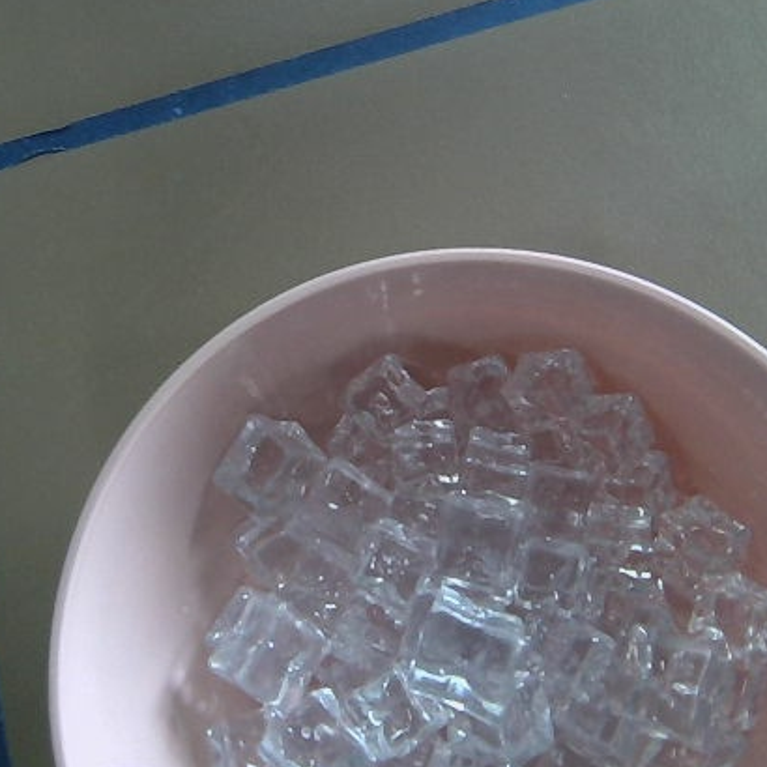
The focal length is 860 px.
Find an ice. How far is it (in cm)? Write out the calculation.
Pixel: (266, 648)
Endpoints: (239, 686), (291, 608)
Apparent span = √((291 − 239)² + (686 − 608)²) = 94 px
Actual span ≈ 2.5 cm
Distance from the camera = focal length × actual span / apparent span = 860 × 2.5 / 94 = 22.9 cm
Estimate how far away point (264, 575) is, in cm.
26.3
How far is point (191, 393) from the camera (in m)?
0.22
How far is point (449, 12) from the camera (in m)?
0.31
